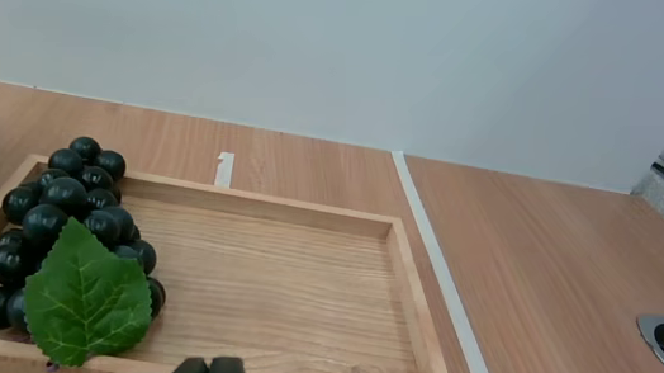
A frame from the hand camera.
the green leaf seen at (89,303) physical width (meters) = 0.052
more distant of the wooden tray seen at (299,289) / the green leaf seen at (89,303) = wooden tray
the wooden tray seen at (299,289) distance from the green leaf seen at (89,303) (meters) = 0.130
